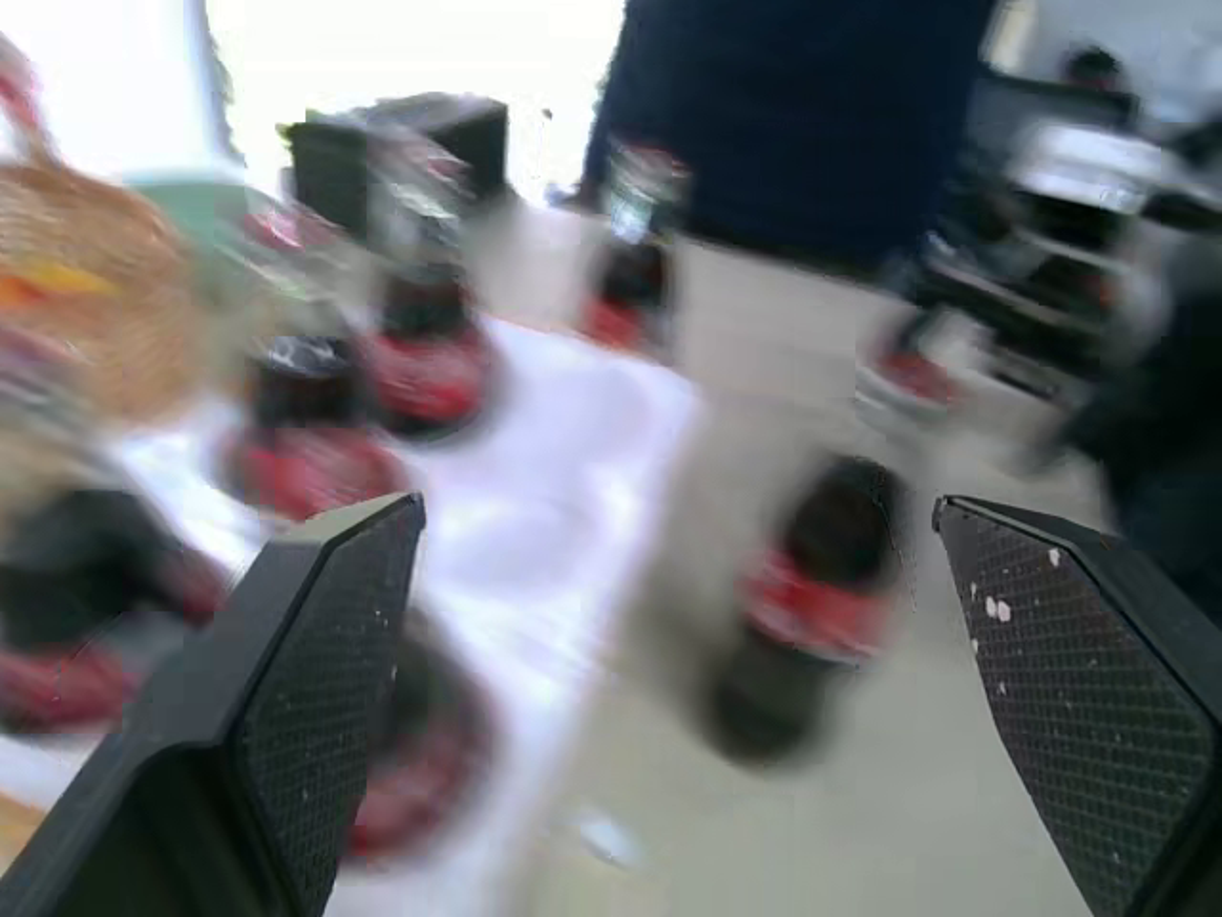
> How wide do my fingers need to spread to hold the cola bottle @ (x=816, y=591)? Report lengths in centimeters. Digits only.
4.9
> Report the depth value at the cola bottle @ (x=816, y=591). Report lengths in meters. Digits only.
0.251
